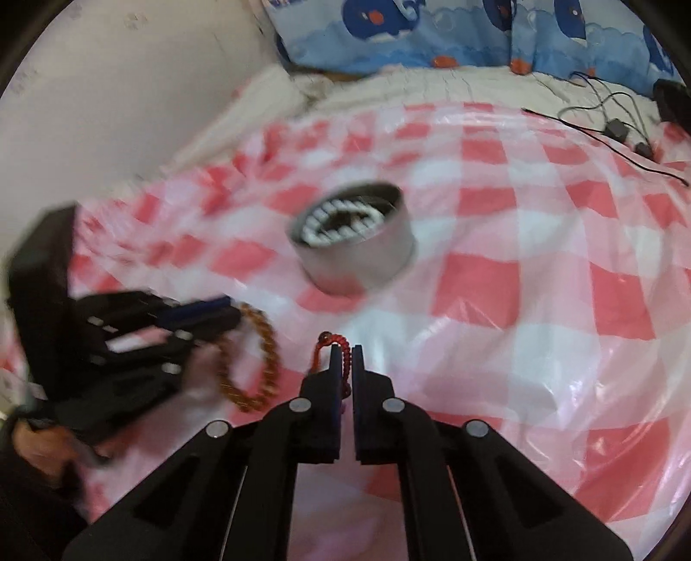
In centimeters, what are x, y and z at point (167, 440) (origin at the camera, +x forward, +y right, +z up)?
(14.6, -13.8, -11.7)

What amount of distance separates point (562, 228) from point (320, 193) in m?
0.260

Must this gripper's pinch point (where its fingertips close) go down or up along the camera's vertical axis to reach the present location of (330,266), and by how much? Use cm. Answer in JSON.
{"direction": "up", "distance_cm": 5.3}

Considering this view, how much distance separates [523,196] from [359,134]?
354 millimetres

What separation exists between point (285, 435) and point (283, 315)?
14.7cm

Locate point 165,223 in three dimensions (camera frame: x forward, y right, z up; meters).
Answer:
(0.383, -0.322, 0.117)

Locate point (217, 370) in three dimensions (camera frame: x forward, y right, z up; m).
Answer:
(0.184, -0.101, -0.064)

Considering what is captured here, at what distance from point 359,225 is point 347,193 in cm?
5.3

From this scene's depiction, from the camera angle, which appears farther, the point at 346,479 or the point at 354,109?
the point at 354,109

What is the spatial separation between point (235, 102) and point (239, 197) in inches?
18.95

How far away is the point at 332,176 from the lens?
0.326m

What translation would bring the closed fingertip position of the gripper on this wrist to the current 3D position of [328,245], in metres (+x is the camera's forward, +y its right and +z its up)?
(0.048, -0.014, 0.066)

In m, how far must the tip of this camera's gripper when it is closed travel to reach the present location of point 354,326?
0.043

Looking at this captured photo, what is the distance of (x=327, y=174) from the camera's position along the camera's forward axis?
0.332 meters

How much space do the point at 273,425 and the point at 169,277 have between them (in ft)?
0.927

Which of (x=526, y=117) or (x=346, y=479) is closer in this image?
(x=346, y=479)

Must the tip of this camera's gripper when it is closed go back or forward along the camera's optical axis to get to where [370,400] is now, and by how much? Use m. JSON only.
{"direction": "back", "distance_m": 0.044}

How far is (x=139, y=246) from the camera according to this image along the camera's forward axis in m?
0.363

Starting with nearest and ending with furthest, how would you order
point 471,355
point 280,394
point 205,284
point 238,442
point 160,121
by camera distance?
point 238,442 → point 471,355 → point 280,394 → point 205,284 → point 160,121

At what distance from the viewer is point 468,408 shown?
0.371 ft

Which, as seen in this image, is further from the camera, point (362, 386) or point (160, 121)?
point (160, 121)

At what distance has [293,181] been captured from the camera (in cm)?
34.0

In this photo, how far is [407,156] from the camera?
322mm

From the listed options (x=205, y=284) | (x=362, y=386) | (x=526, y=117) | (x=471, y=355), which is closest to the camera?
(x=362, y=386)

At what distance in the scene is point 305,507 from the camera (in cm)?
10.3

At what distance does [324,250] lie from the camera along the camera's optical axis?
18.0 centimetres

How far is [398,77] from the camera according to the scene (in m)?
0.602
